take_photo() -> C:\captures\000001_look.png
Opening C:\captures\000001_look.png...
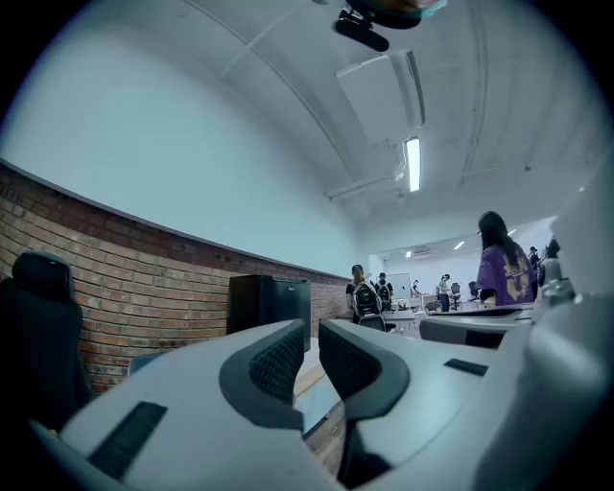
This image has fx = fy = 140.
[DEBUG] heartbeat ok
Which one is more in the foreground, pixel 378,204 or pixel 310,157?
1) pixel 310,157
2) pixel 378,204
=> 1
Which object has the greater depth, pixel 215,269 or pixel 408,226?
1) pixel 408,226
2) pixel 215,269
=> 1
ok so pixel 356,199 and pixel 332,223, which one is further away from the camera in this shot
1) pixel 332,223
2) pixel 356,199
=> 2
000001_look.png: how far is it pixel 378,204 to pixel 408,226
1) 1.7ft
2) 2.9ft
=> 2
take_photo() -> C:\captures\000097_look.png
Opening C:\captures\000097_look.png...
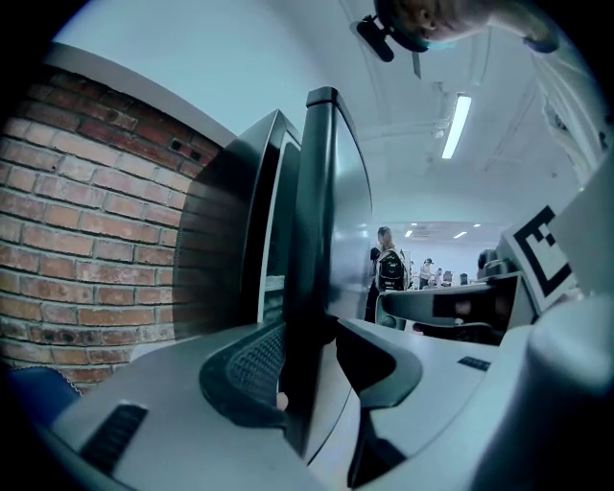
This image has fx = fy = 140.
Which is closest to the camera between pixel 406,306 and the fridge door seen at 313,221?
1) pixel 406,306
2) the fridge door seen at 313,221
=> 2
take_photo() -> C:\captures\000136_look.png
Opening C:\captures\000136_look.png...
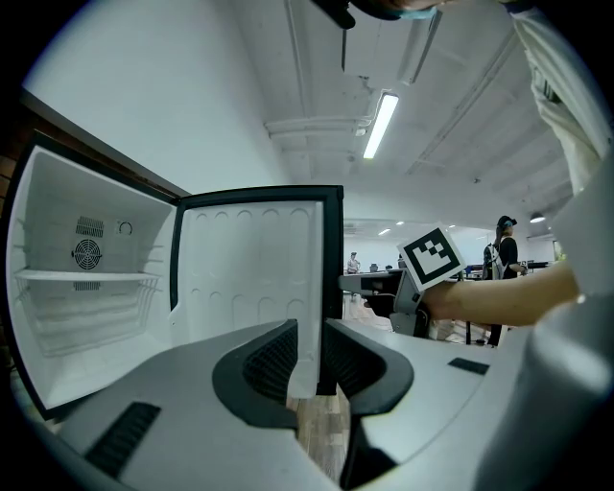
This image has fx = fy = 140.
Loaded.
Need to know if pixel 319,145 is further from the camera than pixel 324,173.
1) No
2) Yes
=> 1
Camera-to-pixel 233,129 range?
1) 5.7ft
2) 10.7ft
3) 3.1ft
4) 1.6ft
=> 3
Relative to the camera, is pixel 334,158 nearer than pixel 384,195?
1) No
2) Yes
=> 2
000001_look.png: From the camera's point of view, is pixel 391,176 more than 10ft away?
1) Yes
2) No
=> 2
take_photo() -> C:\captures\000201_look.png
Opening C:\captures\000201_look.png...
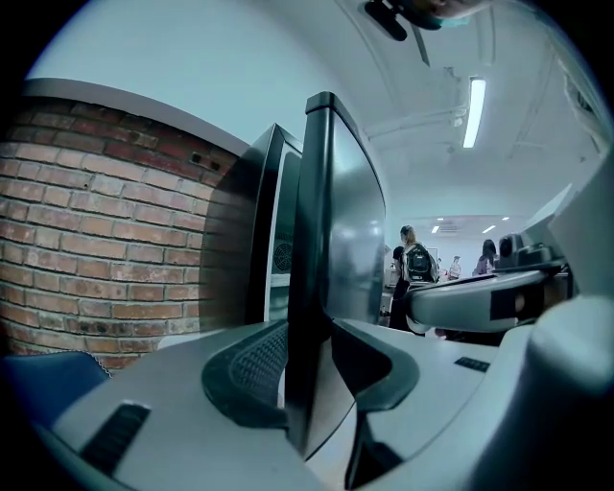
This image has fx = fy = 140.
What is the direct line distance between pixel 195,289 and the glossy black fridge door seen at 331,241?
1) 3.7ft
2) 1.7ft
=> 2
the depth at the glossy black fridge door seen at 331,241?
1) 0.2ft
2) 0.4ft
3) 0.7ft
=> 2
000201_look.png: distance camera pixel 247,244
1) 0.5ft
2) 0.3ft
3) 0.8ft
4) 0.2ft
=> 1
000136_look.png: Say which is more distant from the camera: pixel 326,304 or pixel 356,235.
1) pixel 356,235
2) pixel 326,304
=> 1
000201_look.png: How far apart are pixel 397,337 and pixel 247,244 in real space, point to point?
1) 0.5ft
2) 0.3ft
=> 1
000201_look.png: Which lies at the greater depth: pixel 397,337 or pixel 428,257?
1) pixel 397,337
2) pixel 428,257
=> 2
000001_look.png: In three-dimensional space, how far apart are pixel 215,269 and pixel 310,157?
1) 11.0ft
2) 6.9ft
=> 2
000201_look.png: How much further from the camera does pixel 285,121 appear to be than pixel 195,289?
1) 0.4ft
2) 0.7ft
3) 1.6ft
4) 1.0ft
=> 1
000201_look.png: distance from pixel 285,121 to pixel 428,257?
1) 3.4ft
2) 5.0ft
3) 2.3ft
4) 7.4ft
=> 2
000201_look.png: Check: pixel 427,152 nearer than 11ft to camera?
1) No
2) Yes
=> 2
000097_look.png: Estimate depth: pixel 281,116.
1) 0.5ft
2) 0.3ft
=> 1
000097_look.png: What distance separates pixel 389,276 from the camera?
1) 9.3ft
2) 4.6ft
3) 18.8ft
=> 2
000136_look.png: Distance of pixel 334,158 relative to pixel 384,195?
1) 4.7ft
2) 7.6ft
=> 1
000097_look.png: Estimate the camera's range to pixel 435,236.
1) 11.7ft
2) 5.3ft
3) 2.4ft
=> 1
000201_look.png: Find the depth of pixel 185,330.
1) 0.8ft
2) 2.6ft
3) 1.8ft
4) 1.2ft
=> 4
